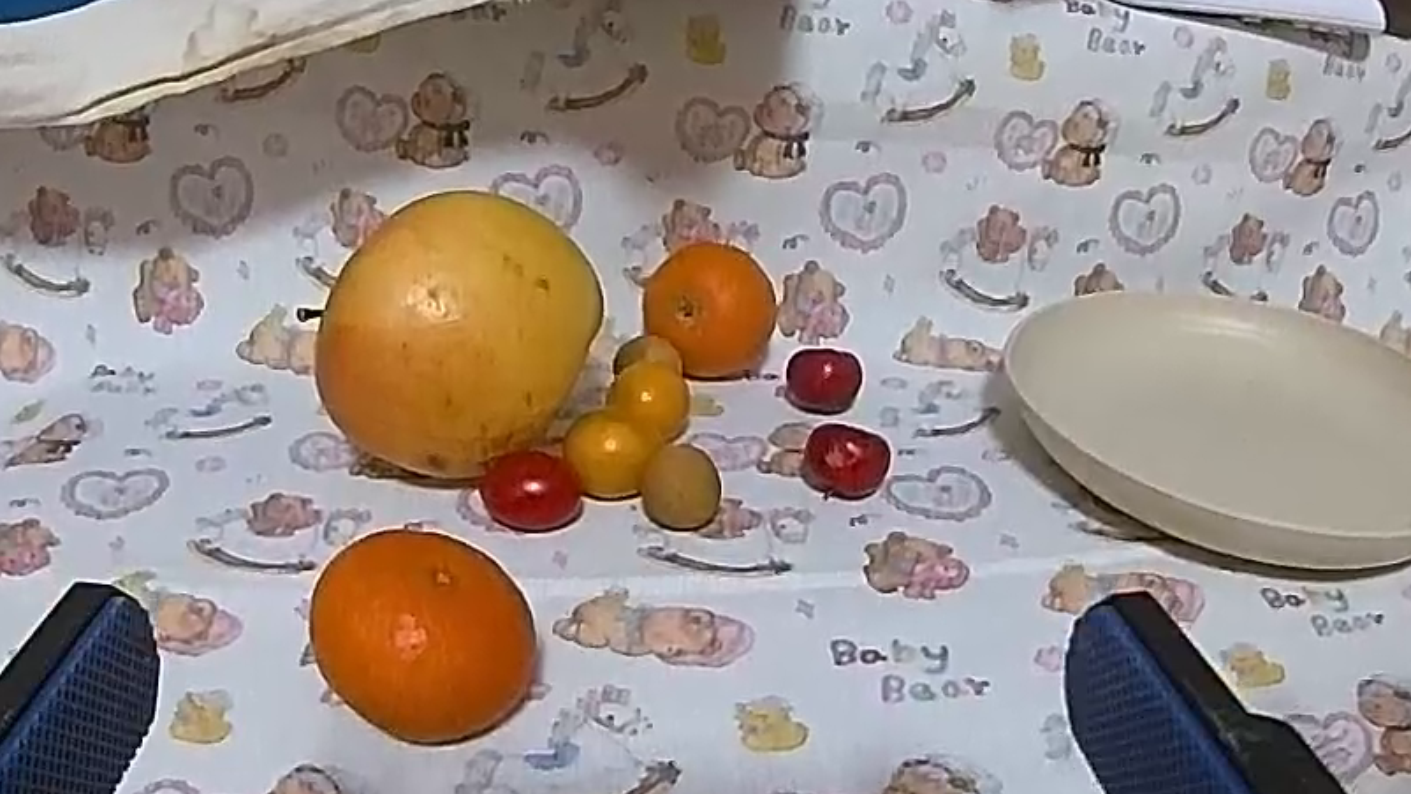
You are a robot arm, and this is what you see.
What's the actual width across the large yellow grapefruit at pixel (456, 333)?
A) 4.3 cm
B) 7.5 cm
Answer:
B
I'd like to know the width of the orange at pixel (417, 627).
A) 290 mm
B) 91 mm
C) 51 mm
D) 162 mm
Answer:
C
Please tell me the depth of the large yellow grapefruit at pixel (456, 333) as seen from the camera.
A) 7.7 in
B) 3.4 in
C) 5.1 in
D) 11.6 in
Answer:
D
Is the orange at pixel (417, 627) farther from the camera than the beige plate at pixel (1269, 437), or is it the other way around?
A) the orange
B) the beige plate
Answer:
B
